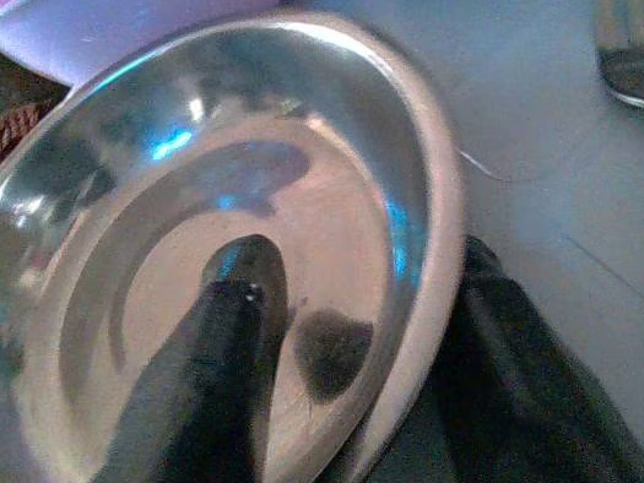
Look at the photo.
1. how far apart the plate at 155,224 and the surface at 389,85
Estimated: 95 mm.
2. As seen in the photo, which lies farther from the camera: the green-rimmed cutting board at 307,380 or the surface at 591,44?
I can't find the green-rimmed cutting board in this picture.
